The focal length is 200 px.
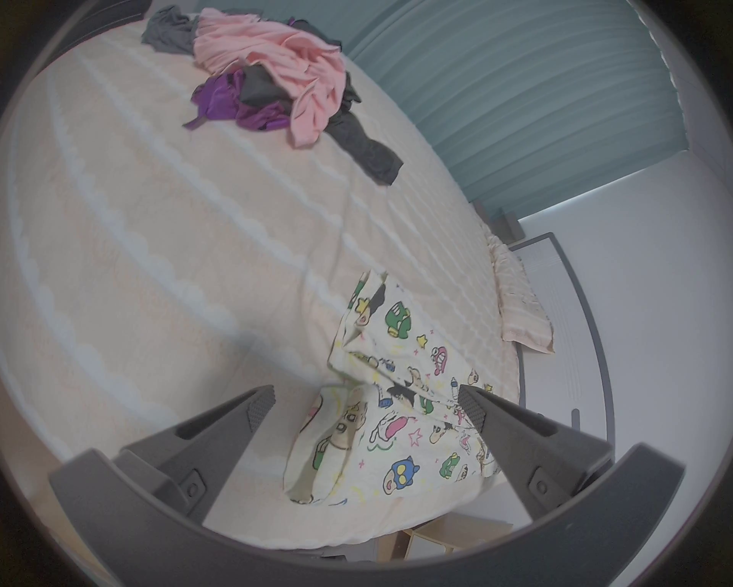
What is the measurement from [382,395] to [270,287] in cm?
13.7

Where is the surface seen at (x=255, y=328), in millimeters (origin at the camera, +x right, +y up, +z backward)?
(-83, -26, -137)

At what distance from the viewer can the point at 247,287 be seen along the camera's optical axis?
0.141m

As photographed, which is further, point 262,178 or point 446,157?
point 446,157

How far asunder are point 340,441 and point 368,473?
0.062 metres

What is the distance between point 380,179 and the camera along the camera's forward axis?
0.326m

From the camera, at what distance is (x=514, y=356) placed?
2.664ft

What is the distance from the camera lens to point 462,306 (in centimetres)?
43.3

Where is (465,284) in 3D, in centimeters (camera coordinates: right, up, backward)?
(27.0, 2.5, -49.6)

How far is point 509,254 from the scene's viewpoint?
3.284 feet

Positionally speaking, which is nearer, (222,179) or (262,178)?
(222,179)

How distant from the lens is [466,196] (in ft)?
4.694

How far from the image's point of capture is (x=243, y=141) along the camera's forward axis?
166 millimetres

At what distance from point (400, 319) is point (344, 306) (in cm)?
8.6

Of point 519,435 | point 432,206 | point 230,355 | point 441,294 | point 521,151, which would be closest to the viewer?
point 519,435

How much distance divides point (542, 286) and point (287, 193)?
1.433 m

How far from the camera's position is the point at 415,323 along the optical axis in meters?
0.275

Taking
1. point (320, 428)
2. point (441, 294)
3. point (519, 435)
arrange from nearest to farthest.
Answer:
1. point (519, 435)
2. point (320, 428)
3. point (441, 294)

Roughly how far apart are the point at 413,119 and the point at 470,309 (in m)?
1.313

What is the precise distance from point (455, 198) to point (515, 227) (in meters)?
1.003

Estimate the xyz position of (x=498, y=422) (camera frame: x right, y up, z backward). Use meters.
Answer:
(0.049, -0.047, -0.056)

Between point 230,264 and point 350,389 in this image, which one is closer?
point 230,264

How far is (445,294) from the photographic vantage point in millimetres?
384
